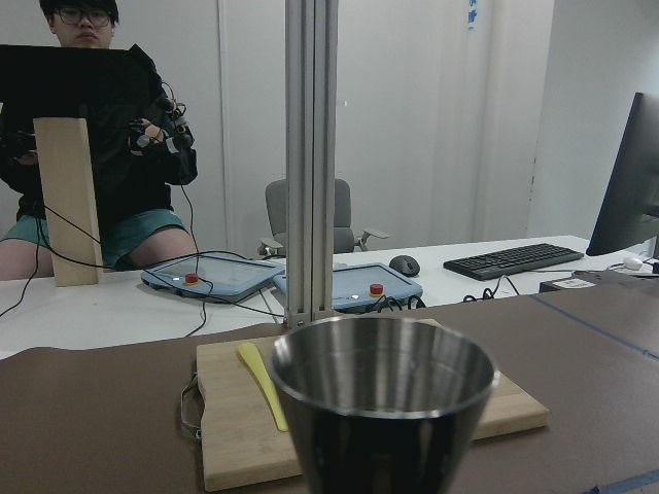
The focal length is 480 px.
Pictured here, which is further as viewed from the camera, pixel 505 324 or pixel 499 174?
pixel 499 174

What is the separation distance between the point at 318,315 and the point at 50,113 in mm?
818

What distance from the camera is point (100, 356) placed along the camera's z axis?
60.0cm

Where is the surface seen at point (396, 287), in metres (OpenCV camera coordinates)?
(0.152, 0.087, 1.089)

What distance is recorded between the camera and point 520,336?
2.218 feet

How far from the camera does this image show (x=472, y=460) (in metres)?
0.425

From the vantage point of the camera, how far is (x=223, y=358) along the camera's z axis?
0.562 metres

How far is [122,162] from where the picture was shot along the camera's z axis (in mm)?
1464

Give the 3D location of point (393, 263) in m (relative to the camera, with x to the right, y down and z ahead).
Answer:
(0.174, 0.039, 1.303)

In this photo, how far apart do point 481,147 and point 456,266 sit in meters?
1.548

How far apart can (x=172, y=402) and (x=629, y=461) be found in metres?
0.443

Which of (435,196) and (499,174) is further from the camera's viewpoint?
(435,196)

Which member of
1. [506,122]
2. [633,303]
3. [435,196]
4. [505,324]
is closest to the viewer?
[505,324]

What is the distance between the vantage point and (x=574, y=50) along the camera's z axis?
225.9 cm

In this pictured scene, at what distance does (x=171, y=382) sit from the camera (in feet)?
1.786

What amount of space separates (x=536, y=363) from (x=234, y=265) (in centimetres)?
81.2

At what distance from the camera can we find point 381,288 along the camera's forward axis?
3.358 feet

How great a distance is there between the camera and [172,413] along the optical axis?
1.599 feet

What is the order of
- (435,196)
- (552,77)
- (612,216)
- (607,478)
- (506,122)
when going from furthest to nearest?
(435,196) > (506,122) > (552,77) > (612,216) > (607,478)

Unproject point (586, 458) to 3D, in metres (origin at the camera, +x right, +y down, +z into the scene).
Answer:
(0.231, 0.189, 0.430)

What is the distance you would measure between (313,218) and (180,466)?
0.347m

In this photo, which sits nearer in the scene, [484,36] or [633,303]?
[633,303]

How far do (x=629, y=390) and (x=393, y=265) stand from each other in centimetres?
78.7
